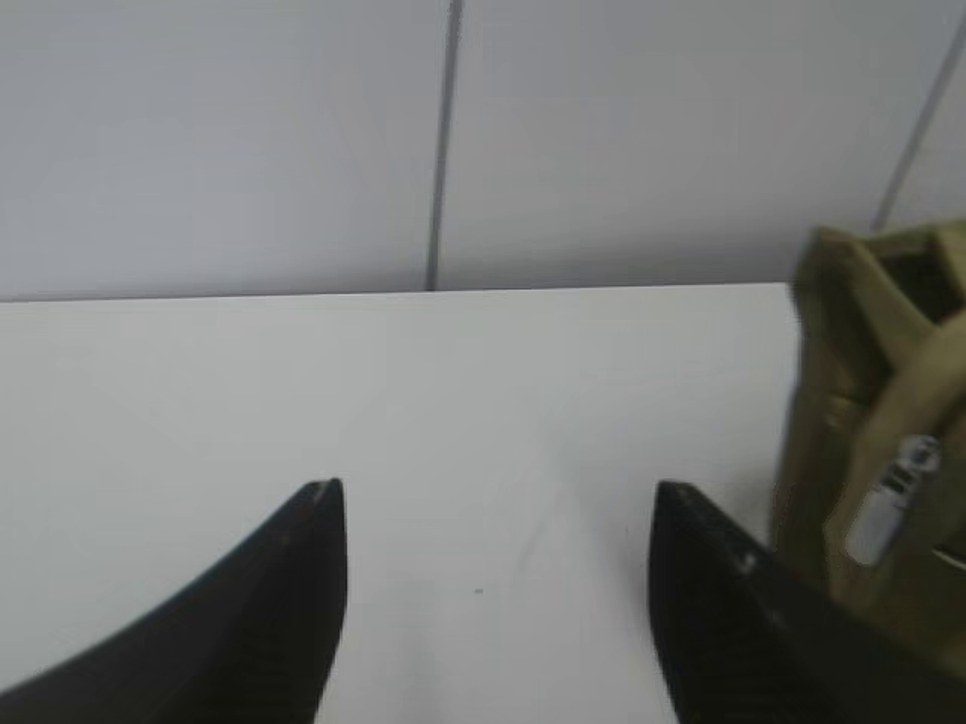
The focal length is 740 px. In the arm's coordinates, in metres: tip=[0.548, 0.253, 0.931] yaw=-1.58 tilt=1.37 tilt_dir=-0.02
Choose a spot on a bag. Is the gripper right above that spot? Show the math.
Bag: pixel (870, 496)
Going straight down, the gripper lands: below the image
Error right in the image: about 0.097 m
Error up in the image: about 0.055 m
Image right, in the arm's axes = (cos(yaw), sin(yaw)) = (cos(-1.58), sin(-1.58)) = (-0.009, -1.000)
Image up, in the arm's axes = (-sin(yaw), cos(yaw)) = (1.000, -0.009)
Move = error right * image right + error up * image up = 0.097 * (-0.009, -1.000) + 0.055 * (1.000, -0.009) = (0.054, -0.097) m
Target = tip + move = (0.548, 0.253) + (0.054, -0.097) = (0.602, 0.156) m
Length of the move = sqrt(0.054^2 + (-0.097)^2) = 0.111 m
Lined up (within 0.02 m)? 0.111 >= 0.02, so no
